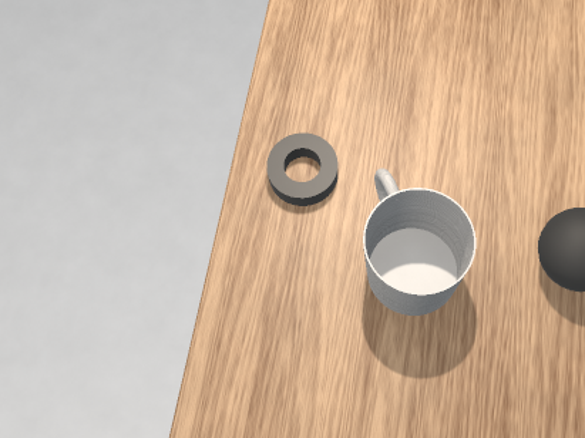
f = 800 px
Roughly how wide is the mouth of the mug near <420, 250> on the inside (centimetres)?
8.1
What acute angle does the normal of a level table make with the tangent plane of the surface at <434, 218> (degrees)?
3
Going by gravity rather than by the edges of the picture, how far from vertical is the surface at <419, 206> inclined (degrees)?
3
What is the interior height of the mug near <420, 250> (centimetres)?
7.8
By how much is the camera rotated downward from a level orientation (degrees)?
69
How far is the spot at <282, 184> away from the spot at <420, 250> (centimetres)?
12.9
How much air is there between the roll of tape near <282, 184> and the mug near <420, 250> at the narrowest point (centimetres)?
3.9
